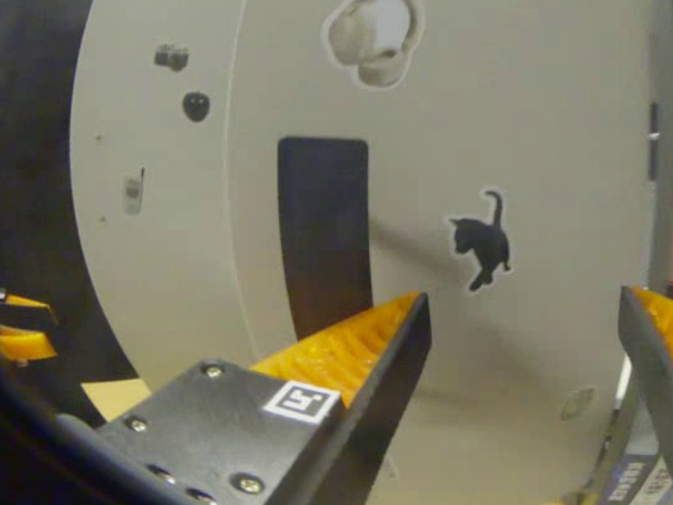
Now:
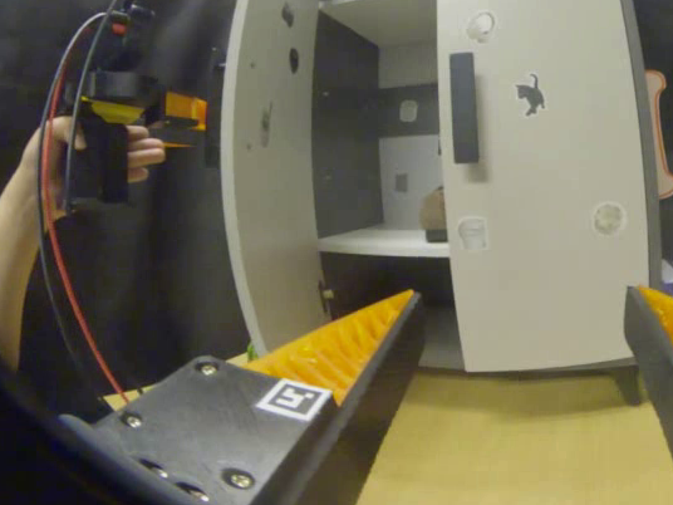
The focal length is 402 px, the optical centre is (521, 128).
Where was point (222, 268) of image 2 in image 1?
hidden
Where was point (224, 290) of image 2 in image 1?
hidden
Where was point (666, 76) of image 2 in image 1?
out of view
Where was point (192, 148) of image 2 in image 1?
hidden
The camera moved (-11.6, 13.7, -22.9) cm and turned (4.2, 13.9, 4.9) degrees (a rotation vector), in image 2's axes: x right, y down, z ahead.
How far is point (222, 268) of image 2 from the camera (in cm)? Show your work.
Match in image 1: hidden, so can't triangulate
Estimated depth: about 82.4 cm
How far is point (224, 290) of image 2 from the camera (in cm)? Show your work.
Match in image 1: hidden, so can't triangulate
Estimated depth: about 81.4 cm
